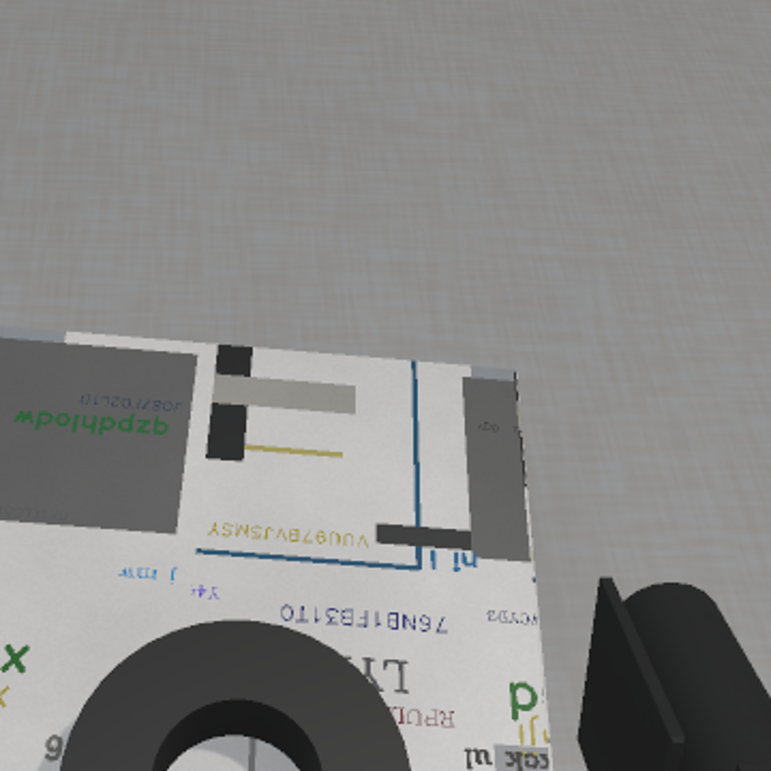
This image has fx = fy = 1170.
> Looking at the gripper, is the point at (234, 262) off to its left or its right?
Left.
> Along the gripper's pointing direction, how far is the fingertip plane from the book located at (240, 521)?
12.4 cm.
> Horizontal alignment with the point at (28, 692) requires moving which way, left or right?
Left.
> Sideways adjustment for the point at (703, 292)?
13.5 cm to the right.
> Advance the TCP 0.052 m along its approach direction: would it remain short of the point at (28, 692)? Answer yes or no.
Yes.
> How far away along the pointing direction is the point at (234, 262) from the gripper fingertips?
24.0 cm.
